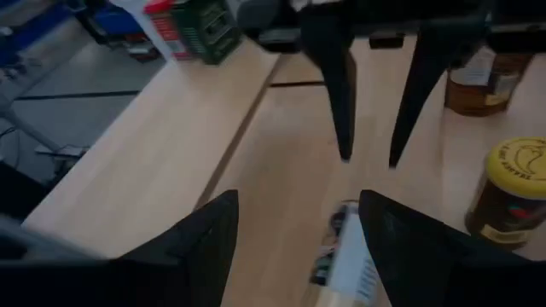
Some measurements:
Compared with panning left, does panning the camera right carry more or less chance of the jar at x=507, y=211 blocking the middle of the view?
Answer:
more
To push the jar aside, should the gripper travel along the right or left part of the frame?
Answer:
right
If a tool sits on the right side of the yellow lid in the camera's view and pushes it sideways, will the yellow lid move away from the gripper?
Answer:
no
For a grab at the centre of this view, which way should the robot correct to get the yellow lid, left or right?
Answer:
right
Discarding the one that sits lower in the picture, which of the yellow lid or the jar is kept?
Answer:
the yellow lid
